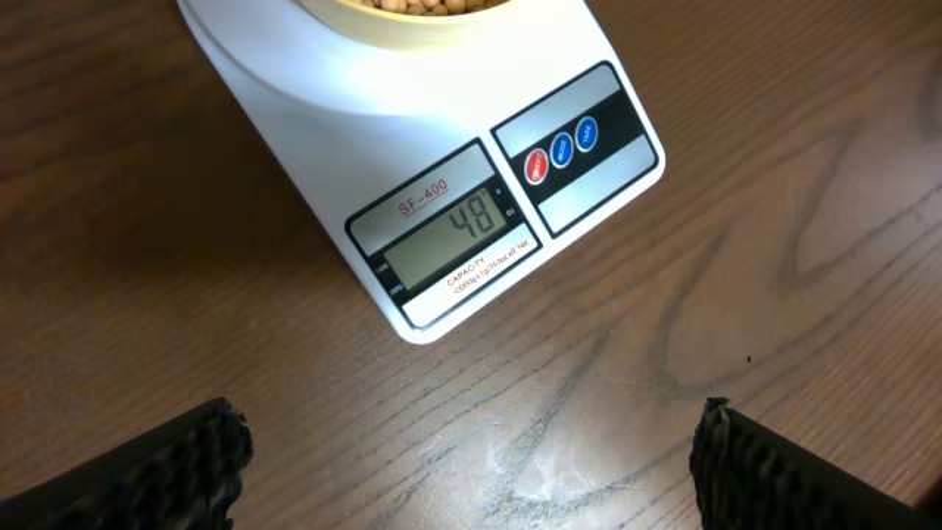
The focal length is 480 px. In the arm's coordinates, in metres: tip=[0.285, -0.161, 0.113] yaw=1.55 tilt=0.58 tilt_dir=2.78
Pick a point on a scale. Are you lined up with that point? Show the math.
Scale: pixel (465, 149)
Where the gripper would land: (414, 365)
Offset right in the image ≈ 0.016 m
Offset up in the image ≈ 0.090 m
Image right, in the arm's axes = (cos(yaw), sin(yaw)) = (cos(1.55), sin(1.55)) = (0.021, 1.000)
Image up, in the arm's axes = (-sin(yaw), cos(yaw)) = (-1.000, 0.021)
Move = offset right × image right + offset up × image up = 0.016 × (0.021, 1.000) + 0.090 × (-1.000, 0.021) = (-0.090, 0.018) m
New position = tip + move = (0.285, -0.161) + (-0.090, 0.018) = (0.195, -0.143) m
Distance to move = √((-0.090)² + 0.018²) = 0.092 m
Lined up (within 0.02 m)? 0.092 ≥ 0.02, so no
